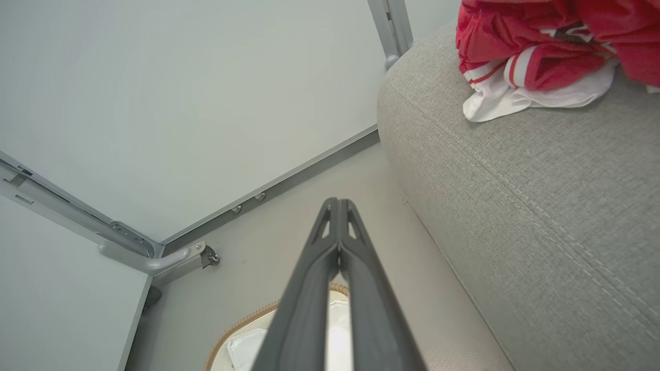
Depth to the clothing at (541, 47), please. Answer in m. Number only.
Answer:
0.176
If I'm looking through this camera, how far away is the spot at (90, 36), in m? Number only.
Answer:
0.478
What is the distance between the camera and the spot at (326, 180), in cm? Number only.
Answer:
78.1
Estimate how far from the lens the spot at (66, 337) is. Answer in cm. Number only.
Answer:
49.8
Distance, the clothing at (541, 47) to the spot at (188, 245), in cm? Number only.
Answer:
100.9
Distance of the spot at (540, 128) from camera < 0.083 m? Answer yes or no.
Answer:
no
